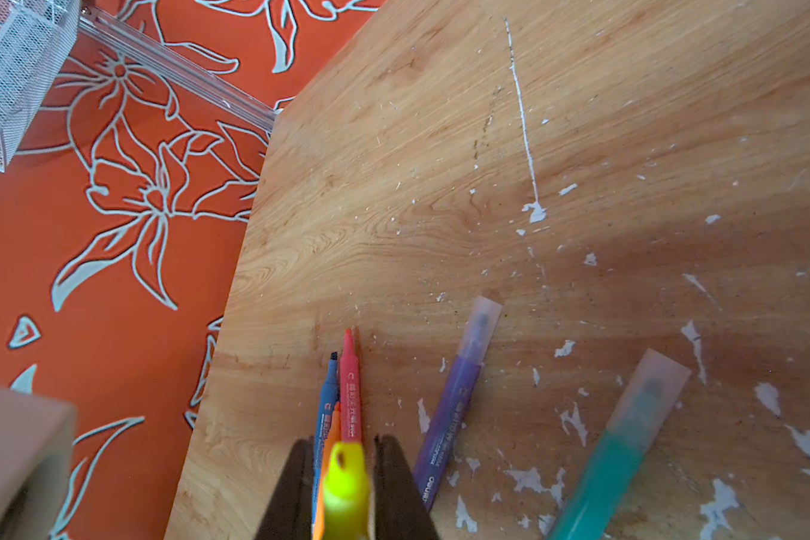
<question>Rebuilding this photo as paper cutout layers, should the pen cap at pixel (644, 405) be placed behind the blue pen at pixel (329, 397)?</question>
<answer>No.</answer>
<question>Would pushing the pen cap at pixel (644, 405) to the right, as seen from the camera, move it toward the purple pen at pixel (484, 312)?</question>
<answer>No.</answer>
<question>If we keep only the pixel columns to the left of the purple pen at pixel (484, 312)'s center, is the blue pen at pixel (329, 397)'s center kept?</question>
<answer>Yes.</answer>
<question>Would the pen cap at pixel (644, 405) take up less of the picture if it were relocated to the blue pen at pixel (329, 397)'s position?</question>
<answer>Yes.</answer>
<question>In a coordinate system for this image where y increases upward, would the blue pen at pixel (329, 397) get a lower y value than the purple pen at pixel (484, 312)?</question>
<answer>Yes.</answer>
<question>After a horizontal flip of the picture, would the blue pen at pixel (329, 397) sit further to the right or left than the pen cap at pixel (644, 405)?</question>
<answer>Right.</answer>
